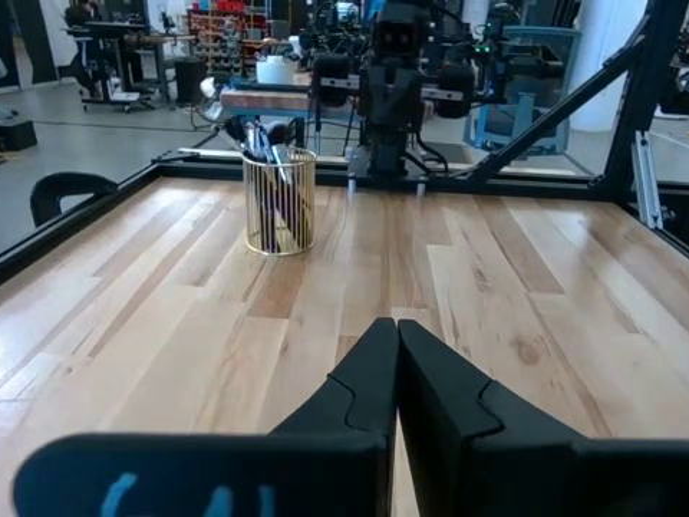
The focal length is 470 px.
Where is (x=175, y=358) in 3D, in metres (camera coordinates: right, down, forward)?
(-0.127, 0.076, 0.355)

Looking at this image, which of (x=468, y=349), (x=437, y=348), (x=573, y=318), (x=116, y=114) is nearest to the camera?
(x=437, y=348)

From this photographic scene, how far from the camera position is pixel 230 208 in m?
0.641

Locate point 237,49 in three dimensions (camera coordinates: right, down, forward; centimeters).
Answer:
(-104.4, -204.5, 459.1)

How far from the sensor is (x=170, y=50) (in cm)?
464.5

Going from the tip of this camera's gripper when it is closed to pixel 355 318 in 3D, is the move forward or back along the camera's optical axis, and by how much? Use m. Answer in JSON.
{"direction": "forward", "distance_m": 0.301}

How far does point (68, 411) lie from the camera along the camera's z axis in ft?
0.993

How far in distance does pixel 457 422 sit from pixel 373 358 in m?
0.022

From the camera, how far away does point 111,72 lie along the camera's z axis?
4.569 m

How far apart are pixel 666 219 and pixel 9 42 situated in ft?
17.311

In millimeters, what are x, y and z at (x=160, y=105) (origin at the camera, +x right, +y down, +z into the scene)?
(-1975, -1638, 5049)

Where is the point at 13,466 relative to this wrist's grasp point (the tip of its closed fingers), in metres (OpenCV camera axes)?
(-0.200, 0.097, 0.156)

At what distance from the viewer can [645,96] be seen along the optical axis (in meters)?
0.647

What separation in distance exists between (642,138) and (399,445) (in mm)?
627

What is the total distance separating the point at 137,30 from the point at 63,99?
1.395m

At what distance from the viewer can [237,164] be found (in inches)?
30.86

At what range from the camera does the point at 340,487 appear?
0.035 m

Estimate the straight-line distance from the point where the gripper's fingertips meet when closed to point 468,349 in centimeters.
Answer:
28.3

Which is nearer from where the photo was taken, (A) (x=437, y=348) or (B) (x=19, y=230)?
(A) (x=437, y=348)

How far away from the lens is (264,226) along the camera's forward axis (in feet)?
1.689

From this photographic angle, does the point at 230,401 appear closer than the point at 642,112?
Yes

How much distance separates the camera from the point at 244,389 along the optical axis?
32.6cm

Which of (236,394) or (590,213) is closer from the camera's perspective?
(236,394)

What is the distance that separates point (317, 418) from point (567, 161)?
3313 mm

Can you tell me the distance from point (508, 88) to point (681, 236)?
2135 mm

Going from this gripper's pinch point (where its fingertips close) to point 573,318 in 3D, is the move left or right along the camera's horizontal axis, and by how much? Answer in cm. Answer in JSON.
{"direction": "right", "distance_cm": 19.7}

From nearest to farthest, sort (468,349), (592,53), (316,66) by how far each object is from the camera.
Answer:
(468,349) < (316,66) < (592,53)
